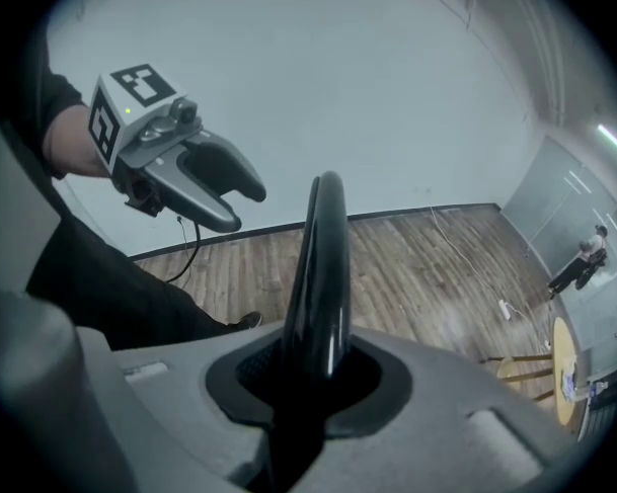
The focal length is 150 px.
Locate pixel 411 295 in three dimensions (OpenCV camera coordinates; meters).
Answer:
(0.815, 0.387, 1.043)

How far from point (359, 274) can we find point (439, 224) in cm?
147.2

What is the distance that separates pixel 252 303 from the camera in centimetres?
95.6

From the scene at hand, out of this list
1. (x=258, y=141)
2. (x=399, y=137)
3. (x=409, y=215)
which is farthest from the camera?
(x=409, y=215)

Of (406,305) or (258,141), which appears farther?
(406,305)

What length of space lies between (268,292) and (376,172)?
126.5 cm

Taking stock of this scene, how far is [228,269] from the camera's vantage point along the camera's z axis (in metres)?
1.073

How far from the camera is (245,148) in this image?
79.5 centimetres

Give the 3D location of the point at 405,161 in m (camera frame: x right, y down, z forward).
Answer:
(0.852, -0.750, 1.103)

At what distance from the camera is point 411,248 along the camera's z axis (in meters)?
1.331

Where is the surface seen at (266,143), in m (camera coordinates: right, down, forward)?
(-0.254, -0.624, 0.806)

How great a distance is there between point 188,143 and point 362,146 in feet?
3.800

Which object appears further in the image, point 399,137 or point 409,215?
point 409,215

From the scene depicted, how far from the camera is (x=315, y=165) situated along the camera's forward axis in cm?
99.7

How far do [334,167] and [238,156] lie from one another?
3.467 feet

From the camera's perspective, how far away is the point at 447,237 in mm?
1471

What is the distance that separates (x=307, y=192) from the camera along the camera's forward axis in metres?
1.152

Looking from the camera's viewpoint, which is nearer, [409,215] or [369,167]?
[369,167]

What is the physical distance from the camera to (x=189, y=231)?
42.28 inches

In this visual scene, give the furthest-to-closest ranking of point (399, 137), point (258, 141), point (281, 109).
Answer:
point (399, 137)
point (258, 141)
point (281, 109)

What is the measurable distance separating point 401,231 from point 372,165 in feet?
2.579

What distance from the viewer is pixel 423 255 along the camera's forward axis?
50.72 inches

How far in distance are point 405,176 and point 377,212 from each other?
45.8 centimetres
